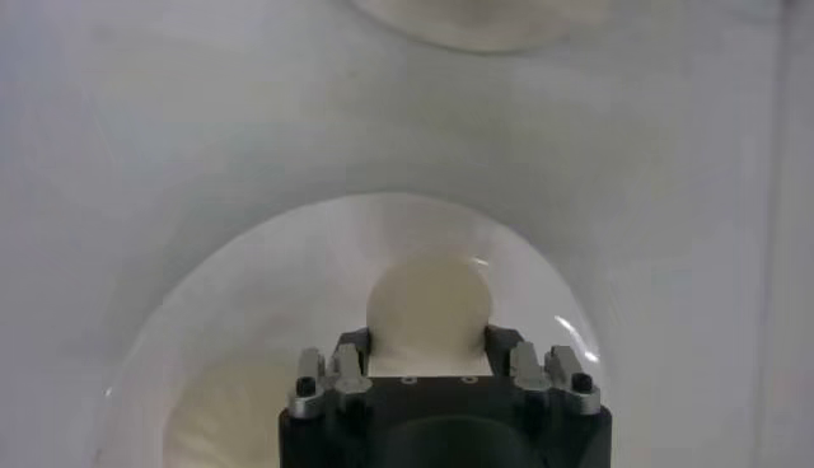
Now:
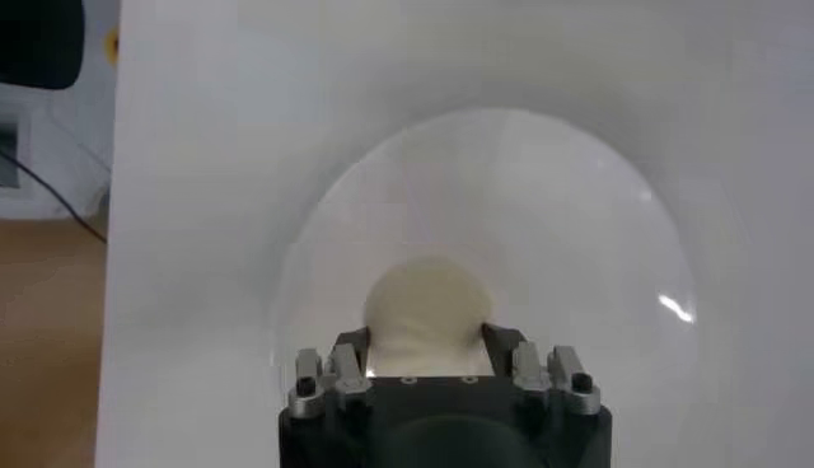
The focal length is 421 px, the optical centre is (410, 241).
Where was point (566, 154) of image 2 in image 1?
[472, 240]
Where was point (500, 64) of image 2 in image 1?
[403, 130]
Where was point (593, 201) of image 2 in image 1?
[504, 291]
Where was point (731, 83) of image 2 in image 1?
[664, 155]
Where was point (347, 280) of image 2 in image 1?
[201, 390]
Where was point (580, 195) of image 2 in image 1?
[489, 284]
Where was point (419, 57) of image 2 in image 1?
[304, 122]
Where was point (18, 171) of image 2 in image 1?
out of view
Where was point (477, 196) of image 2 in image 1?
[367, 286]
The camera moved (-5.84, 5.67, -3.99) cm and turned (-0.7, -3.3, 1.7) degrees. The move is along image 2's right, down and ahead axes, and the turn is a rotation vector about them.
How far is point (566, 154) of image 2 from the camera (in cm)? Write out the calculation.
Same point in image 1: (472, 240)
Lens distortion: small
Without the rotation = (472, 240) rotated by (0.7, 3.3, -1.7) degrees = (497, 233)
Shift in y = 233 - 154 = 79 px
Pixels from centre = 233 - 241 = -8 px
Depth = (focal length * move down - pixels from centre * move ahead) / shift = (421 * 5.67 - (-8) * (-3.99)) / 79 = (2387.07 - 31.92) / 79 = 2355.15 / 79 = 29.8 cm
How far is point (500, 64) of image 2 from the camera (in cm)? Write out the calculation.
Same point in image 1: (403, 130)
Lens distortion: small
Without the rotation = (403, 130) rotated by (0.7, 3.3, -1.7) degrees = (424, 124)
Shift in x = 424 - 500 = -76 px
Pixels from centre = 424 - 410 = 14 px
Depth = (focal length * move right - pixels from centre * move ahead) / shift = (421 * (-5.84) - 14 * (-3.99)) / (-76) = (-2458.64 - (-55.86)) / (-76) = -2402.78 / (-76) = 31.6 cm
